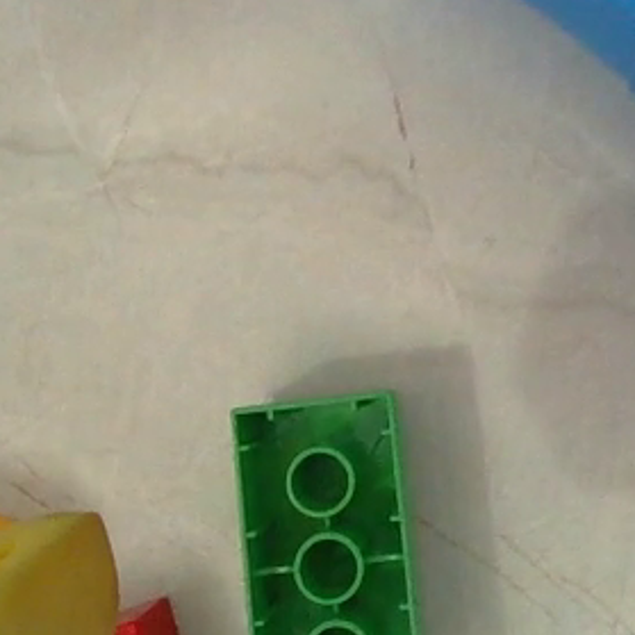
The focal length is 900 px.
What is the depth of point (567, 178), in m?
0.200
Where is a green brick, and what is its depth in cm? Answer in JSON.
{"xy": [326, 570], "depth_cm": 17.1}
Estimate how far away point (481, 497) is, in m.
0.190
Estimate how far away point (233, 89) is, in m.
0.206
